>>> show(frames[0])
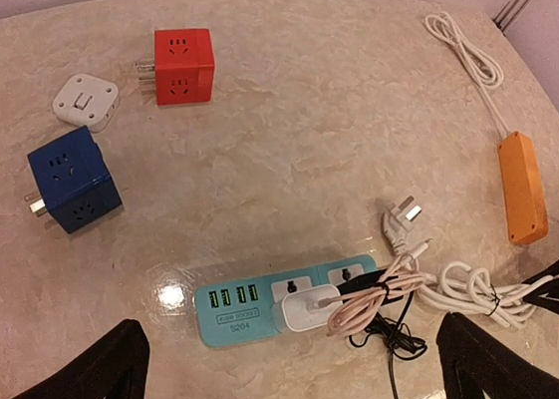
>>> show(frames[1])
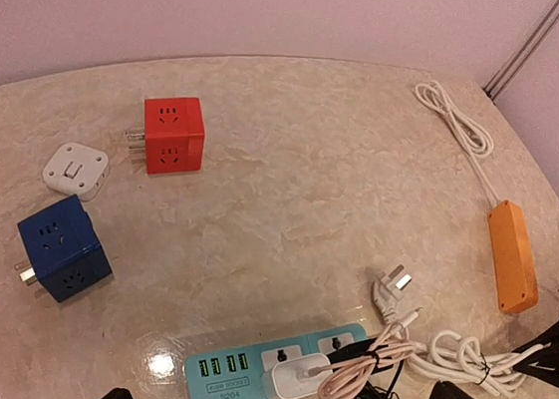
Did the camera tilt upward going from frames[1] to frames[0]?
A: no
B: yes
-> A
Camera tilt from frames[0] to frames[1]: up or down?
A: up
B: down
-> A
